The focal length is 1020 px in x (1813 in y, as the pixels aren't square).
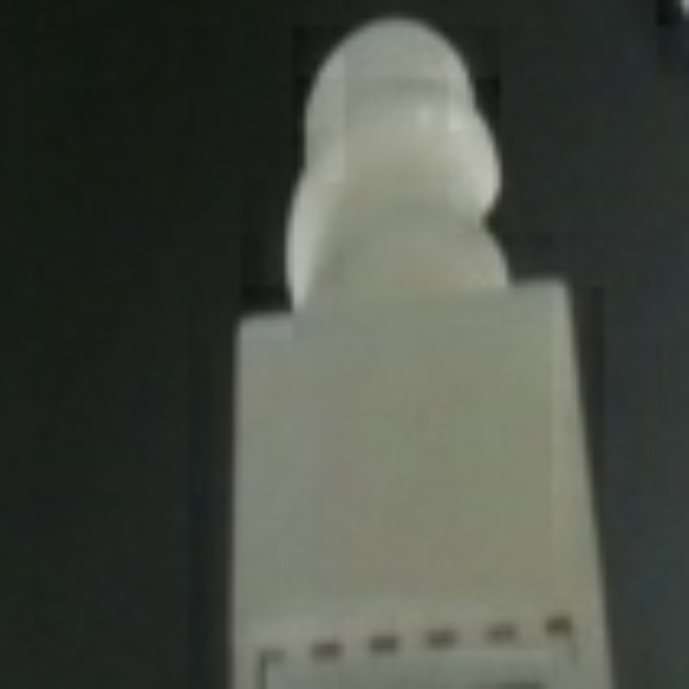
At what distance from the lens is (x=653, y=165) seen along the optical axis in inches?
7.04

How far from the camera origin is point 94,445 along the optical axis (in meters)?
0.177

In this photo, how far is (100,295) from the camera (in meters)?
0.178

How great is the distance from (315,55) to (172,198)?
2.9cm

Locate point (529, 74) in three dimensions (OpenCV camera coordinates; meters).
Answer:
(0.033, -0.027, 0.179)

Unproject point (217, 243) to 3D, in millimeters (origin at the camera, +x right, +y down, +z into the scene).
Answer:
(-22, -10, 178)

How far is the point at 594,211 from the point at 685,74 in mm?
21

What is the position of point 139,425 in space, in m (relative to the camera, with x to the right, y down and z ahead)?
(-0.035, 0.008, 0.177)

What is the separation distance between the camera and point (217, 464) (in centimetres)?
17.7

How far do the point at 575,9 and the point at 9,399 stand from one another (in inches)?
4.15

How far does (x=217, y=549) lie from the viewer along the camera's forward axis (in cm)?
17.7

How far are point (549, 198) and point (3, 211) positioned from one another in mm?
95

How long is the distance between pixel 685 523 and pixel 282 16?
8.6 cm

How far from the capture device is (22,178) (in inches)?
7.02

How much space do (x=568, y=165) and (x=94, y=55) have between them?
3.30 inches

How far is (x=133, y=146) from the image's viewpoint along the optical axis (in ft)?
0.586

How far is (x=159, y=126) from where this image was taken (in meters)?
0.179

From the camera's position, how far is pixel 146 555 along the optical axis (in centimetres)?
17.7
